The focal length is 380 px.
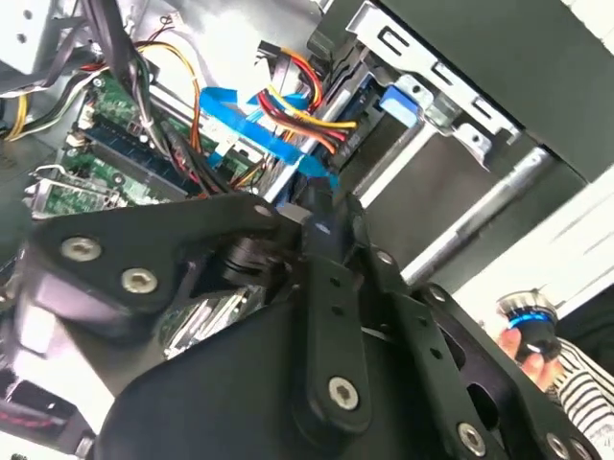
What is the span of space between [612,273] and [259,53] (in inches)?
16.96

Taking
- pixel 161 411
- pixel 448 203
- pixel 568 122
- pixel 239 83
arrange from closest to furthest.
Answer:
pixel 161 411, pixel 568 122, pixel 448 203, pixel 239 83

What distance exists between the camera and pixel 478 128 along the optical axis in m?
0.16

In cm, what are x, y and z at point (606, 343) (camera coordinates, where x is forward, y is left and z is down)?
(67.8, -54.4, 20.8)

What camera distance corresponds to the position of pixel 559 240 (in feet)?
1.24

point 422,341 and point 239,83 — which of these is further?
point 239,83

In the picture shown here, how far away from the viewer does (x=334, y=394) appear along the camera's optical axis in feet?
0.20

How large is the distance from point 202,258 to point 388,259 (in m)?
0.06

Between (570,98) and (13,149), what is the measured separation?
38.4 centimetres

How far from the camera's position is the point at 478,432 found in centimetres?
6.8

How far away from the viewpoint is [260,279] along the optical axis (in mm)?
109

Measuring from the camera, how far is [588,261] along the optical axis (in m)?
0.39

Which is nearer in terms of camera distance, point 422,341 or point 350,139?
point 422,341

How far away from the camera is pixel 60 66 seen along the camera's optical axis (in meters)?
0.23

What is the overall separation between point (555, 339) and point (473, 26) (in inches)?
14.61

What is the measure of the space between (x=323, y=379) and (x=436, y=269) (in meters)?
0.14

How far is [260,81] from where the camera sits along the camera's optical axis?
0.17m

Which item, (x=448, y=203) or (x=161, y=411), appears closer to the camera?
(x=161, y=411)

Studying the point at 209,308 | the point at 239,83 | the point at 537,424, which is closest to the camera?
the point at 537,424

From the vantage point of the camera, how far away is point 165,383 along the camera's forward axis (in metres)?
0.06

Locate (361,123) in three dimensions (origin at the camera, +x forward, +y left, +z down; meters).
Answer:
(0.165, -0.024, -0.046)

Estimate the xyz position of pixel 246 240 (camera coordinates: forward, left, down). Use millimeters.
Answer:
(103, 16, 3)

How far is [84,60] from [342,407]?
29.6 centimetres
